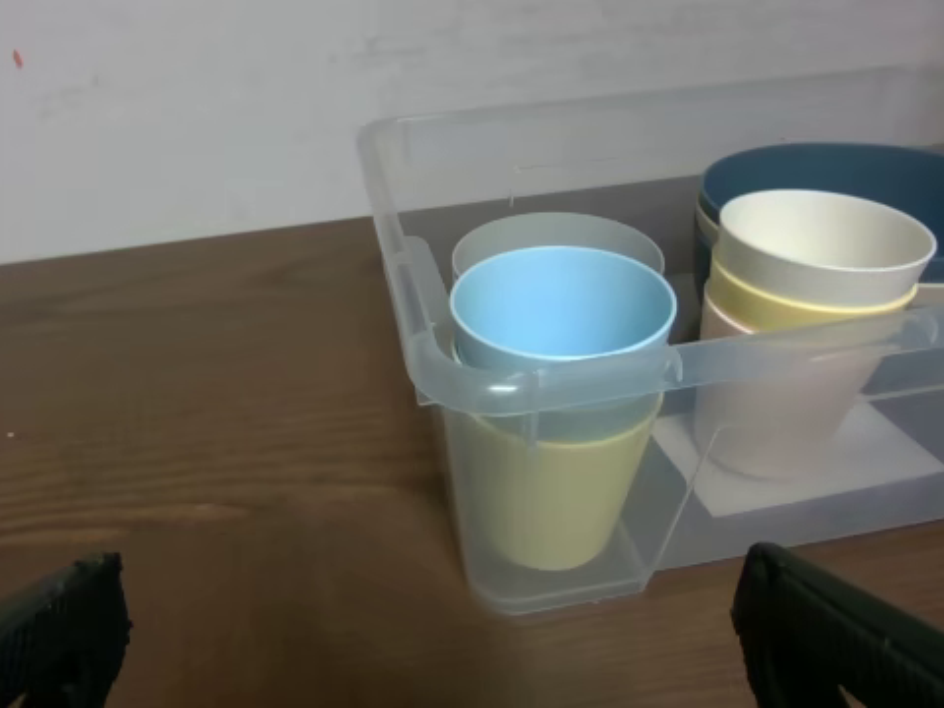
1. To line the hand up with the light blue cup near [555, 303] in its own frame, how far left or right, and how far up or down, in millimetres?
56 mm right, 22 mm down.
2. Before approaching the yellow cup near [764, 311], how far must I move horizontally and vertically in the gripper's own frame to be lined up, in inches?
5.5 in right, 0.9 in down.
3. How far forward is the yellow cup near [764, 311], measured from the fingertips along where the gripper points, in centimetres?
Approximately 16.5 cm.
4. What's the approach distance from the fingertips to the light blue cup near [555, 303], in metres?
Approximately 0.169 m.
